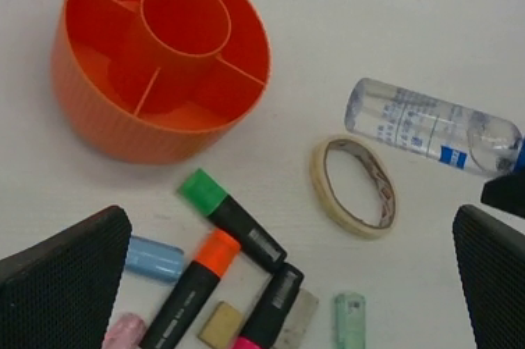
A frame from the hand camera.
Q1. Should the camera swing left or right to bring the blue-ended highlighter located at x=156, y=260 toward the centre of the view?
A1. left

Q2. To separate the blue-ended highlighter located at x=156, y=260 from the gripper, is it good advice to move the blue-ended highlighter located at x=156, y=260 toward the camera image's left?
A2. yes

